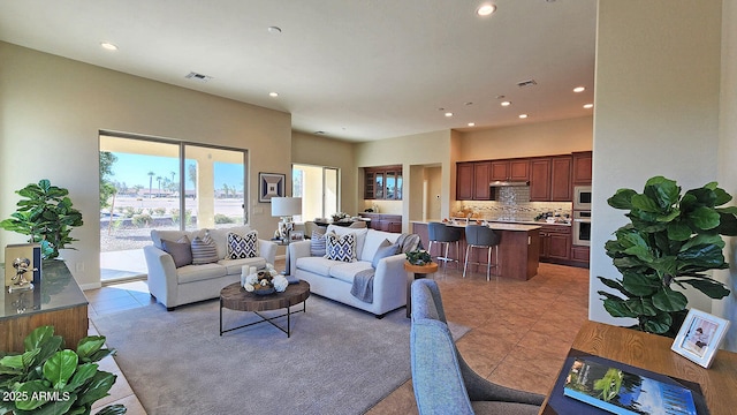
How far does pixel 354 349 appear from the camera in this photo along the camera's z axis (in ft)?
9.32

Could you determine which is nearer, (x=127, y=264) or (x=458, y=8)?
(x=458, y=8)

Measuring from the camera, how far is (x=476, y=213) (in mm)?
8320

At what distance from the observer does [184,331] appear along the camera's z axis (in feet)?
10.5

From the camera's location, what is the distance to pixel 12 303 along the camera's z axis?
1468 millimetres

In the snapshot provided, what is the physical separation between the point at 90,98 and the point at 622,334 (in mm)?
6363

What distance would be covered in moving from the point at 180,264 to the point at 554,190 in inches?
282

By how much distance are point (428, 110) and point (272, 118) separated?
127 inches

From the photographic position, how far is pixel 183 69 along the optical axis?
4.56 meters

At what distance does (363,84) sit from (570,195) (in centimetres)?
494

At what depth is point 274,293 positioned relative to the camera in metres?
3.14

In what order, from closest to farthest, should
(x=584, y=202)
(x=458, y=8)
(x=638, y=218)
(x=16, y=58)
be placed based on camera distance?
(x=638, y=218)
(x=458, y=8)
(x=16, y=58)
(x=584, y=202)

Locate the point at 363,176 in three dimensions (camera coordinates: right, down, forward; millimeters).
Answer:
(-169, -998, 10328)

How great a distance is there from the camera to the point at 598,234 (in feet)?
8.72

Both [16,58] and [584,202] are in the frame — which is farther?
[584,202]

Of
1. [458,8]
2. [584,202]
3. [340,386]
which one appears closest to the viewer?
[340,386]

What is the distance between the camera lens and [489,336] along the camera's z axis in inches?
126

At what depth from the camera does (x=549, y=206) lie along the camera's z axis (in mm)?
7340

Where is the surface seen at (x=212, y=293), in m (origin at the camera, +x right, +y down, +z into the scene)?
(-2.02, 1.11, 4.09)

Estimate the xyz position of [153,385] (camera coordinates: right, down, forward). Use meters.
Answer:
(-1.56, 1.29, 2.29)

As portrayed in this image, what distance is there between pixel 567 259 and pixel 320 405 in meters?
6.30

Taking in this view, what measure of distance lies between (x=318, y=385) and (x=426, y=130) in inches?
282
